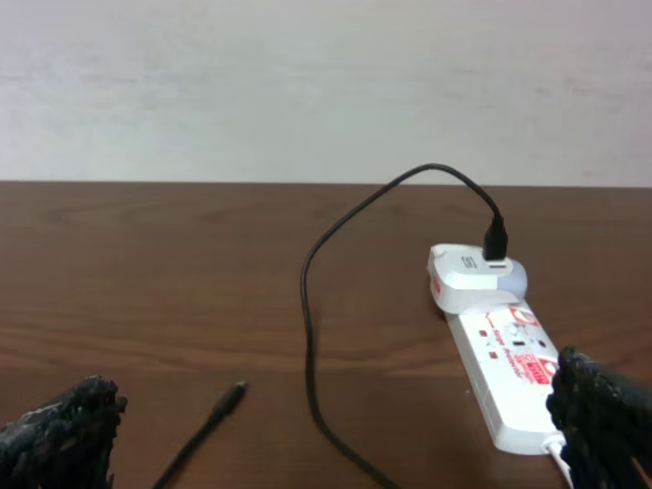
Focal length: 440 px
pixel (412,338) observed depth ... 349 mm.
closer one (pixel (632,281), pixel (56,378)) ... Pixel (56,378).
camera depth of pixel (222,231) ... 488 mm.
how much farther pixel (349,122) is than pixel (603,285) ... 152 mm.
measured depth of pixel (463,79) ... 538 mm.
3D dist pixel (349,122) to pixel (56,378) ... 425 mm.
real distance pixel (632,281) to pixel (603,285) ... 31 mm.
